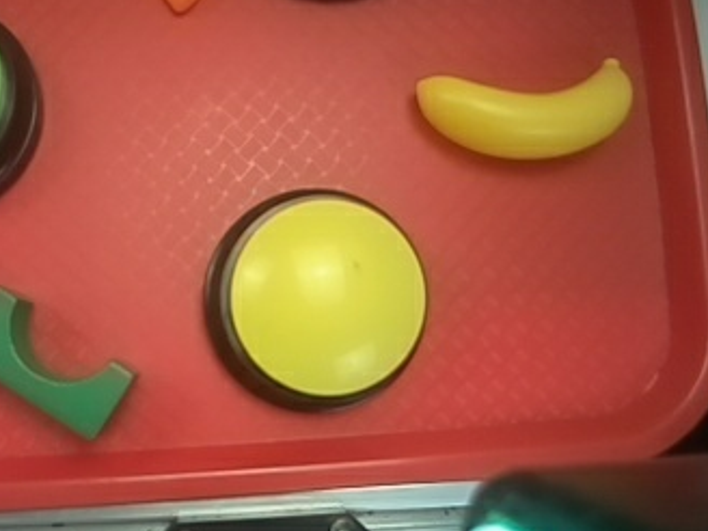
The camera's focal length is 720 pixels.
The range from the camera to the spot at pixel (644, 257) is 0.326m.
The z-distance from the camera to the spot at pixel (175, 465) is 0.265m.
Measured in 3D, the distance from the spot at pixel (469, 93) to the spot at pixel (624, 294) is 0.108m.
The spot at pixel (624, 294) lies at roughly 0.322m from the camera.
The estimated depth of the spot at pixel (642, 355) from the camera is 0.320m.
